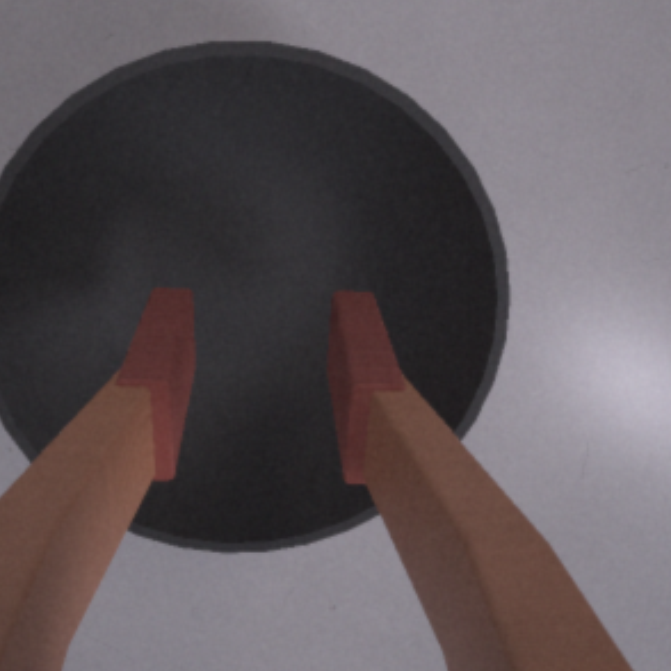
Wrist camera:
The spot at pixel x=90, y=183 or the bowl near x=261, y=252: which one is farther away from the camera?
The bowl near x=261, y=252.

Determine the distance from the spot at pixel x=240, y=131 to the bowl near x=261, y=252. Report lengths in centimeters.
Around 3.5 cm.

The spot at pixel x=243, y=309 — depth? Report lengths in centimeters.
Around 16.9 cm.

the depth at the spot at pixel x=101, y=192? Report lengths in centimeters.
Around 14.2 cm.

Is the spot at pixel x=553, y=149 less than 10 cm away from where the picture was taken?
No.

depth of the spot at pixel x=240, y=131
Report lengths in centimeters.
Around 14.4 cm.

